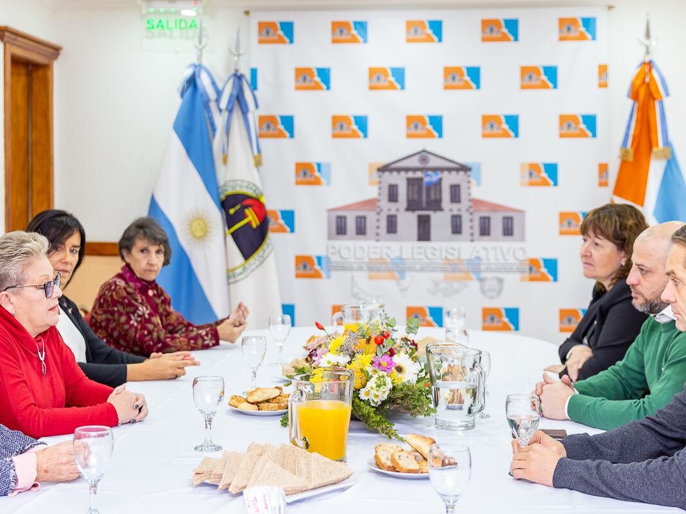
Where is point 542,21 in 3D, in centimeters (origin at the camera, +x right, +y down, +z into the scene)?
(114, -134, 475)

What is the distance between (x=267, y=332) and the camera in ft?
12.0

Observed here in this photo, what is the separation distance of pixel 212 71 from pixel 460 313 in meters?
2.74

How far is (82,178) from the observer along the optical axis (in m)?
5.15

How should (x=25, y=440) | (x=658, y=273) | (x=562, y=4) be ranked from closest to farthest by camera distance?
(x=25, y=440), (x=658, y=273), (x=562, y=4)

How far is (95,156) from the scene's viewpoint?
513 centimetres

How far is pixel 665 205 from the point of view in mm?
4616

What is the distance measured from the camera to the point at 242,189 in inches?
194

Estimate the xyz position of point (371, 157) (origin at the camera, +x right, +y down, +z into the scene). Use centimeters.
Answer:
(17, -59, 493)

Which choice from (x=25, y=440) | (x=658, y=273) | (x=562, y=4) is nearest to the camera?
(x=25, y=440)

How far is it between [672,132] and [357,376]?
3650mm

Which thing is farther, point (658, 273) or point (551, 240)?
point (551, 240)

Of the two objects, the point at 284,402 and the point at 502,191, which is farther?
the point at 502,191

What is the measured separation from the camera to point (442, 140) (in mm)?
4873

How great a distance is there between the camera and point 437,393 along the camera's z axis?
192 cm

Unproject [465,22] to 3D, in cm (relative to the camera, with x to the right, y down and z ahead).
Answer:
(71, -136, 483)

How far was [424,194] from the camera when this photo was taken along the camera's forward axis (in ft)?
16.1

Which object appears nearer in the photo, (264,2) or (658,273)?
(658,273)

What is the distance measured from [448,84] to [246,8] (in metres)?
1.27

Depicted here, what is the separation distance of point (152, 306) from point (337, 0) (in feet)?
8.01

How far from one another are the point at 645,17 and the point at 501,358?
2793 mm

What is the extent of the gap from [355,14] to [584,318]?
2.68 m

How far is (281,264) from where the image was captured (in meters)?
5.03
